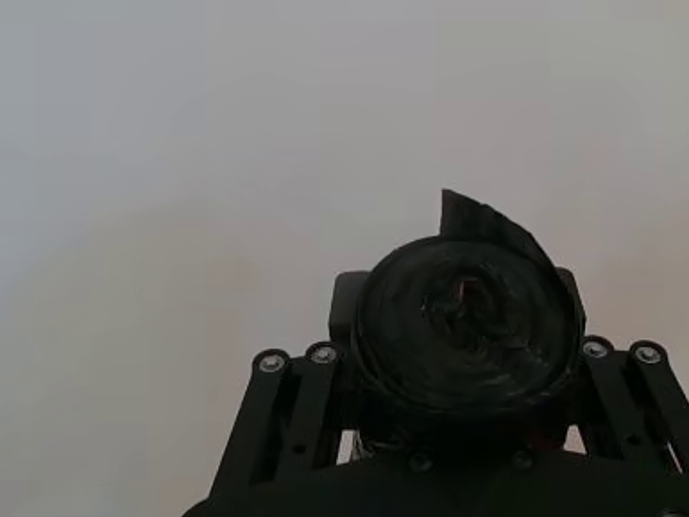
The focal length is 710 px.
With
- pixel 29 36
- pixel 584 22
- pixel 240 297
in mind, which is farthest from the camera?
pixel 584 22

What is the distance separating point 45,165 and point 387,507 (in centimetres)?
17.2

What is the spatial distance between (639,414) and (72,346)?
18.7cm

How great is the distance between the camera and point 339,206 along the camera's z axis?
0.29 meters

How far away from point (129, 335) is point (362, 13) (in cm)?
15.2

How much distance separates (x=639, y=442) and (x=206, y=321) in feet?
0.57

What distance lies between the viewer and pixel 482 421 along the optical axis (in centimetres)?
13.2

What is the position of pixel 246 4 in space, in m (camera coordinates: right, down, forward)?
(-0.036, -0.094, 0.261)

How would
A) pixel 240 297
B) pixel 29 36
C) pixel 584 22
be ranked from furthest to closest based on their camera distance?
pixel 584 22
pixel 240 297
pixel 29 36

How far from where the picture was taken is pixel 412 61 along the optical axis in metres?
0.30

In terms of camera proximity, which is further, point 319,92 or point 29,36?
point 319,92

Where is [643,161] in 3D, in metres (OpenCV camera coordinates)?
(0.172, -0.055, 0.386)

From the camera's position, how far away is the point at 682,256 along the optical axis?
417 mm

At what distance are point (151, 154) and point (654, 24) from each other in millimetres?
285

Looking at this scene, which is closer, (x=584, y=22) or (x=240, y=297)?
(x=240, y=297)

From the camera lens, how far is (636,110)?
376mm

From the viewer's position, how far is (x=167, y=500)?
0.27m

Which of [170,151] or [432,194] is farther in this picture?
[432,194]

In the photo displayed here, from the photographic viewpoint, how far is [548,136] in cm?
34.0

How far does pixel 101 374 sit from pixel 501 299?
0.530ft

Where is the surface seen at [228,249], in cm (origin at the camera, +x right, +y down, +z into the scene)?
(-4.2, -0.4, 26.9)

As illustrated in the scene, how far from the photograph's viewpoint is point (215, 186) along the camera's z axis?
0.26 metres

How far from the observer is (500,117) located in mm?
321
